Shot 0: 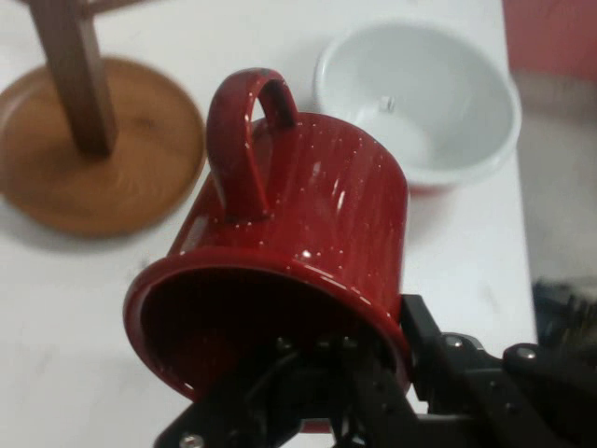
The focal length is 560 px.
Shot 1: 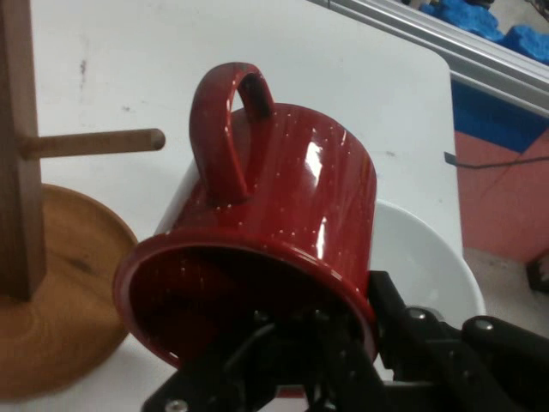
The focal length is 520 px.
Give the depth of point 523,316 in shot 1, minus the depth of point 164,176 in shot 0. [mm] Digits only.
1115
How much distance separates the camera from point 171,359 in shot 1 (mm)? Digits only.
182
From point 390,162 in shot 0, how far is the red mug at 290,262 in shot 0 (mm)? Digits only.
71
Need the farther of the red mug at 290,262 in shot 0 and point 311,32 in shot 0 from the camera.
point 311,32 in shot 0
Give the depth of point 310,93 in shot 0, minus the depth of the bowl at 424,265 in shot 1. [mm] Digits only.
65
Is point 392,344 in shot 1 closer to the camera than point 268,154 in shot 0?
Yes
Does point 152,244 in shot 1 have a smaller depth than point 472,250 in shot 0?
Yes
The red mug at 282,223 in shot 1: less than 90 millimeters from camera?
No
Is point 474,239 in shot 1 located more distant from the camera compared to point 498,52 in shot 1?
Yes
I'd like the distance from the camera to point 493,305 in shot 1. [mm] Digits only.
1516
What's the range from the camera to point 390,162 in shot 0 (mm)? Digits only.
188
